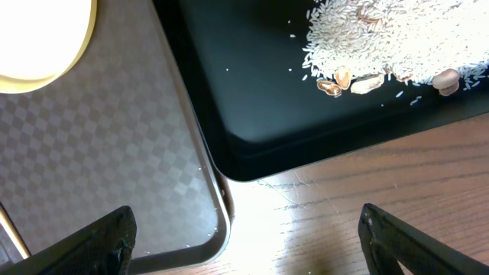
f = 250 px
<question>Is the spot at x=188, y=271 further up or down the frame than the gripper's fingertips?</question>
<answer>Down</answer>
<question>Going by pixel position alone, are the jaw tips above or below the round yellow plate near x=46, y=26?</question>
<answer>Below</answer>
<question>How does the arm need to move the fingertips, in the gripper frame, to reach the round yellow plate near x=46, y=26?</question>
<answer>Left: 18.7cm, up: 7.0cm, forward: 18.3cm</answer>
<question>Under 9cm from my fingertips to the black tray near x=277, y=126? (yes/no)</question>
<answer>No</answer>
